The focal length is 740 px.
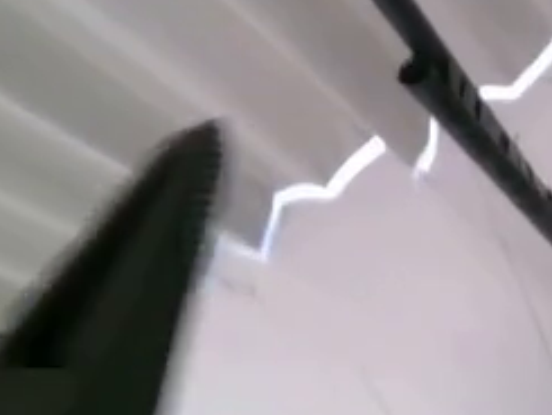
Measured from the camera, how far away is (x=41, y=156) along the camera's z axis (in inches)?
50.55

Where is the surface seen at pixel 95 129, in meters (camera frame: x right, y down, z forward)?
(-0.283, -0.131, 1.259)

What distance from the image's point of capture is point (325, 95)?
4.089 ft

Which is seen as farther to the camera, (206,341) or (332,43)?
(206,341)

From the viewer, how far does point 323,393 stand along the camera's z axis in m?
1.275

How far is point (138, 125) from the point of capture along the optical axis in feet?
4.209

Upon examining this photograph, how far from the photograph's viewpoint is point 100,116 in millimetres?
1246

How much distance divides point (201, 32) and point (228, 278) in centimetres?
57.4

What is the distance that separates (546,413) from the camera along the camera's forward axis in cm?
100.9

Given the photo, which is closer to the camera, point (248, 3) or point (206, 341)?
point (248, 3)

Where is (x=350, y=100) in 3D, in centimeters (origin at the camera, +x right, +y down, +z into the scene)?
(13.1, -18.4, 123.4)

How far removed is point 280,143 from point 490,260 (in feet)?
1.461

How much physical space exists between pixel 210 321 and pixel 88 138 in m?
0.459

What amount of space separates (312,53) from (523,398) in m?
0.619

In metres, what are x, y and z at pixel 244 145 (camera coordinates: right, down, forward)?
(-0.049, -0.117, 1.368)

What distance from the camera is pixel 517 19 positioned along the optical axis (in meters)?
1.213

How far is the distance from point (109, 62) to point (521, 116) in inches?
27.71

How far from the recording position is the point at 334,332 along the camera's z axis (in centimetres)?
131.6

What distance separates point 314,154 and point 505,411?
60.1 cm

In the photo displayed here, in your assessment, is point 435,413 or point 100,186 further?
point 100,186

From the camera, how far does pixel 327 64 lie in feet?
3.876
